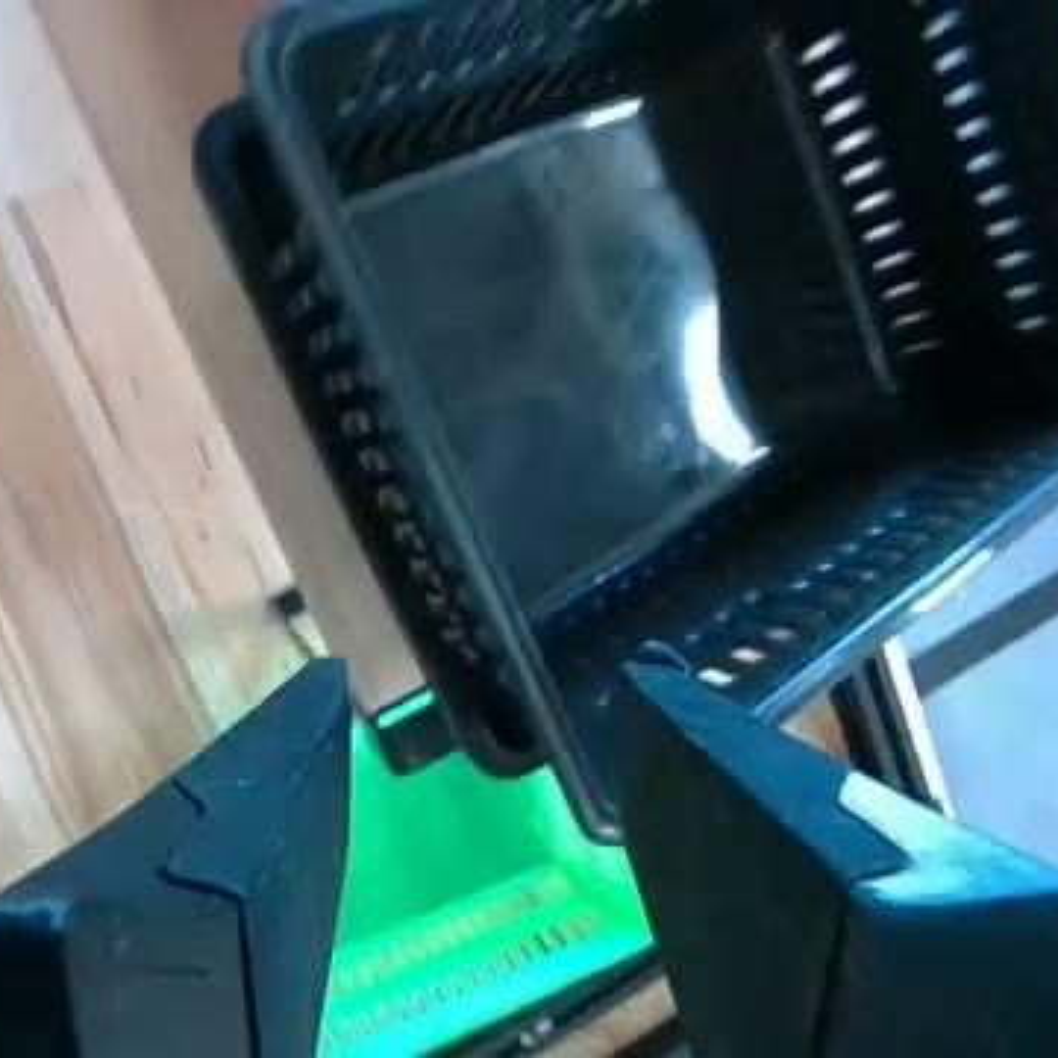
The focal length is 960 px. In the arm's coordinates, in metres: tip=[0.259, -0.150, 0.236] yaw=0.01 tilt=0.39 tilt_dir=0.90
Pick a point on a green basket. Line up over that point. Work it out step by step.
Green basket: at (486, 906)
Spot straight below the gripper: (328, 593)
Gap right in the image ≈ 0.094 m
Gap up in the image ≈ -0.150 m
Image right, in the arm's axes = (cos(yaw), sin(yaw)) = (cos(0.01), sin(0.01)) = (1.000, 0.010)
Image up, in the arm's axes = (-sin(yaw), cos(yaw)) = (-0.010, 1.000)
Move = gap right × image right + gap up × image up = 0.094 × (1.000, 0.010) + (-0.150) × (-0.010, 1.000) = (0.096, -0.149) m
Goal = tip + move = (0.259, -0.150) + (0.096, -0.149) = (0.355, -0.299) m
Length of the move = √(0.096² + (-0.149)²) = 0.177 m
Lined up to begin with (within 0.02 m)? 0.177 ≥ 0.02, so no
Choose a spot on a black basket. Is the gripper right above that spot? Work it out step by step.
Black basket: at (871, 133)
Spot straight below the gripper: (328, 593)
Gap right in the image ≈ 0.118 m
Gap up in the image ≈ 0.101 m
Image right, in the arm's axes = (cos(yaw), sin(yaw)) = (cos(0.01), sin(0.01)) = (1.000, 0.010)
Image up, in the arm's axes = (-sin(yaw), cos(yaw)) = (-0.010, 1.000)
Move = gap right × image right + gap up × image up = 0.118 × (1.000, 0.010) + 0.101 × (-0.010, 1.000) = (0.117, 0.102) m
Goal = tip + move = (0.259, -0.150) + (0.117, 0.102) = (0.376, -0.048) m
Length of the move = √(0.117² + 0.102²) = 0.155 m
Lined up (within 0.02 m)? 0.155 ≥ 0.02, so no
